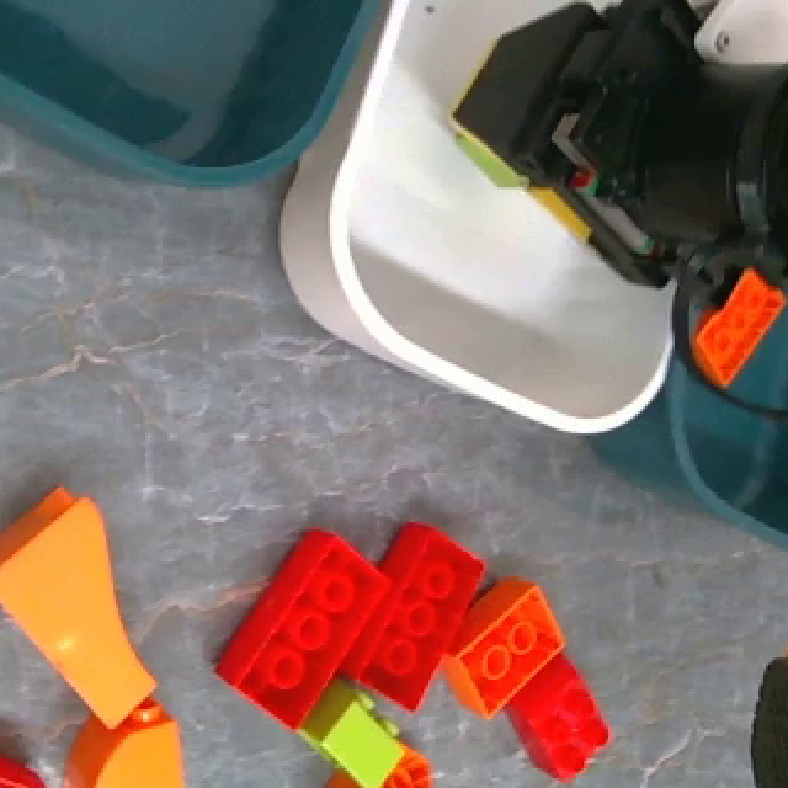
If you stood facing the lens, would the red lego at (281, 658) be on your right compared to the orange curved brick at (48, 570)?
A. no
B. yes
A.
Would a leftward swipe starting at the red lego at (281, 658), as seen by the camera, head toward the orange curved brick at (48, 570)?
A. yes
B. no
A.
